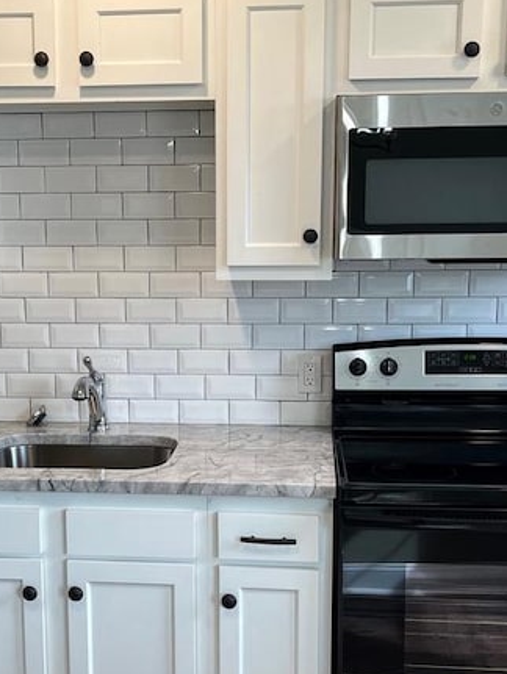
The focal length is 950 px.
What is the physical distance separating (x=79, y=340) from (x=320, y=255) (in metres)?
0.83

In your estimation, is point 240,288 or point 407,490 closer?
point 407,490

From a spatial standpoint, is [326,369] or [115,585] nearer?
[115,585]

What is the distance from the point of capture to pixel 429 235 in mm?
2435

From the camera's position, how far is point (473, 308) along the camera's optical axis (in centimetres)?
283

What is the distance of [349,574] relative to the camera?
2.28m

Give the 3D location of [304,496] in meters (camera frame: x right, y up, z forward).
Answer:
(0.12, -0.38, 2.28)

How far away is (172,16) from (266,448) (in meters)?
1.16

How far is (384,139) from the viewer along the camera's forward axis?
7.88ft

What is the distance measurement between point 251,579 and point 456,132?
3.97 feet

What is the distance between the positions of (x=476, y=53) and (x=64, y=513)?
1.53 m

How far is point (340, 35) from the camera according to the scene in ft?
8.06

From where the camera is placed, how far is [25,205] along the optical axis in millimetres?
2855

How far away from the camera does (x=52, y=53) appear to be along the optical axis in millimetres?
2483

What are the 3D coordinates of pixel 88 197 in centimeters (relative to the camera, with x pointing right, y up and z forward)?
(-49, 42, 284)

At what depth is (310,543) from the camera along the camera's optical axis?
90.7 inches

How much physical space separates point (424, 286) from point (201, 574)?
3.55ft

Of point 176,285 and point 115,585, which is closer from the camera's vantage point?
point 115,585

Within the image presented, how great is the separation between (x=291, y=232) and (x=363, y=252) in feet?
0.67

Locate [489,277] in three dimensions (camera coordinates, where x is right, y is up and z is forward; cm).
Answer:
(68, 17, 282)

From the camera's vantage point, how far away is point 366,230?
2.44 metres
